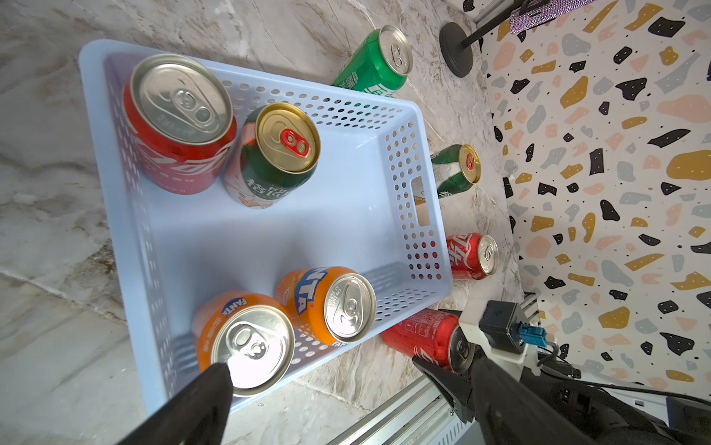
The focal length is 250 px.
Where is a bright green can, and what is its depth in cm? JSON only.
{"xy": [376, 70], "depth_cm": 28.1}
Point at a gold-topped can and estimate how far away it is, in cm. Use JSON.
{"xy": [272, 162], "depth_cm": 18.7}
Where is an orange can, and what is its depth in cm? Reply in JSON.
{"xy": [327, 297], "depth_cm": 20.1}
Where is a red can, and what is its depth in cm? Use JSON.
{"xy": [430, 337], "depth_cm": 30.1}
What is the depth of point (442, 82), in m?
0.54
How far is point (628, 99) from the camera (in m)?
0.52
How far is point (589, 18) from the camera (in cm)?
55.0
